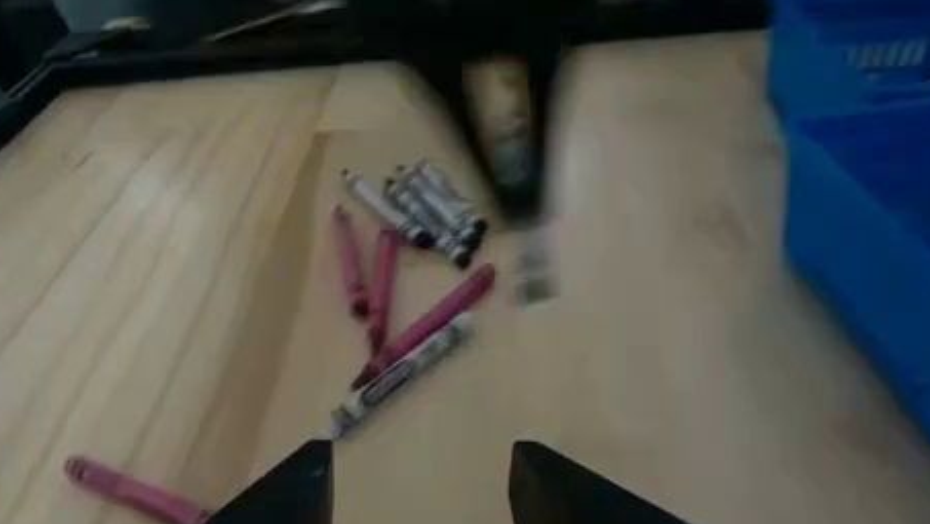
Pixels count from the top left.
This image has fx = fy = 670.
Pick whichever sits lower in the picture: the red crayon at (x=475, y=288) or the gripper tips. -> the gripper tips
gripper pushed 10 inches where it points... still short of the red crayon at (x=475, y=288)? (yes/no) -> no
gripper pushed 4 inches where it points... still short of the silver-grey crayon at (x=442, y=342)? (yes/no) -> yes
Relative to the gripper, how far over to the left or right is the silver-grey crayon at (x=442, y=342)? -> right: 0.020 meters
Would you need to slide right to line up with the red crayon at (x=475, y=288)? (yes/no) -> yes
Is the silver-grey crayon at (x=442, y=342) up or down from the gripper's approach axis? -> down
